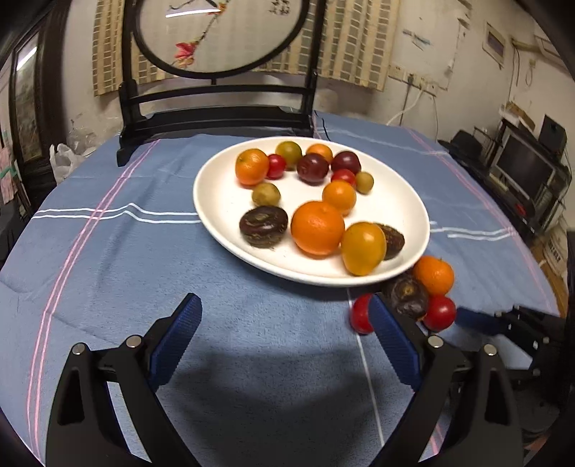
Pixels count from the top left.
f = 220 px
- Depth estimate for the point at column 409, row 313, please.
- 13.6 centimetres
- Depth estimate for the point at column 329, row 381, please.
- 12.1 centimetres
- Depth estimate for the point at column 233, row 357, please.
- 12.8 centimetres
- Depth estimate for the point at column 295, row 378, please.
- 12.2 centimetres
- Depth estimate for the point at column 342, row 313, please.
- 15.9 centimetres
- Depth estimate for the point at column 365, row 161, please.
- 29.5 centimetres
